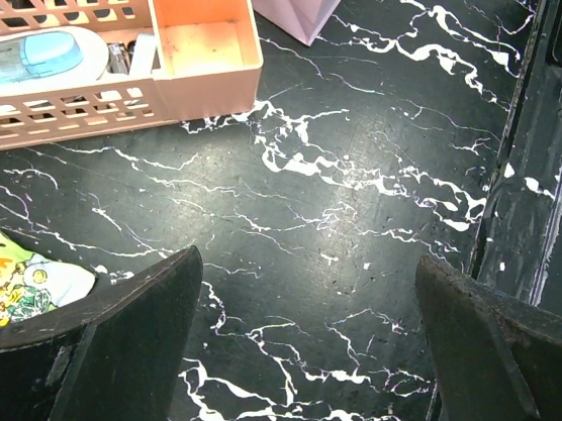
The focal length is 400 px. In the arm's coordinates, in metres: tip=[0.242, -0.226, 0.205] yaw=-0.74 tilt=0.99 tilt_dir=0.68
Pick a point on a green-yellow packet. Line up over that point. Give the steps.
Green-yellow packet: at (30, 281)
Spot straight below the gripper: (258, 257)
Error right in the picture ~ -0.166 m
Error up in the picture ~ -0.019 m
Picture right, in the arm's axes = (cos(yaw), sin(yaw)) = (cos(-0.74), sin(-0.74)) = (0.738, -0.674)
Picture up, in the arm's axes = (-sin(yaw), cos(yaw)) = (0.674, 0.738)
Move = error right * picture right + error up * picture up = -0.166 * (0.738, -0.674) + (-0.019) * (0.674, 0.738) = (-0.135, 0.098) m
Target = tip + move = (0.242, -0.226) + (-0.135, 0.098) = (0.107, -0.128) m
Length of the move = sqrt((-0.135)**2 + 0.098**2) = 0.167 m
Already lined up (within 0.02 m)? 0.167 >= 0.02, so no
